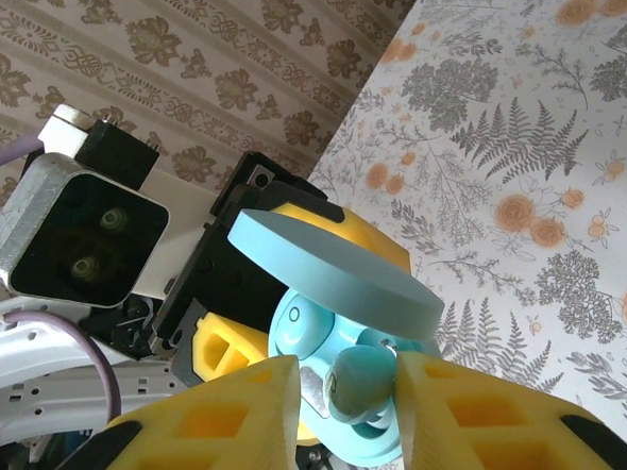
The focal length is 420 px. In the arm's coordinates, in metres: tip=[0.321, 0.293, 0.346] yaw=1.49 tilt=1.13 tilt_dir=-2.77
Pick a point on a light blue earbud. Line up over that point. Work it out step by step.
Light blue earbud: at (359, 380)
Where the gripper would land: (348, 372)
Gap right in the picture ≈ 0.004 m
Gap up in the picture ≈ -0.002 m
Picture right, in the arm's axes = (cos(yaw), sin(yaw)) = (cos(1.49), sin(1.49)) = (0.081, 0.997)
Picture up, in the arm's axes = (-sin(yaw), cos(yaw)) = (-0.997, 0.081)
Move = gap right × picture right + gap up × picture up = 0.004 × (0.081, 0.997) + (-0.002) × (-0.997, 0.081) = (0.002, 0.004) m
Goal = tip + move = (0.321, 0.293) + (0.002, 0.004) = (0.323, 0.297) m
Distance to move = √(0.002² + 0.004²) = 0.004 m
Already lined up (within 0.02 m)? 0.004 < 0.02, so yes
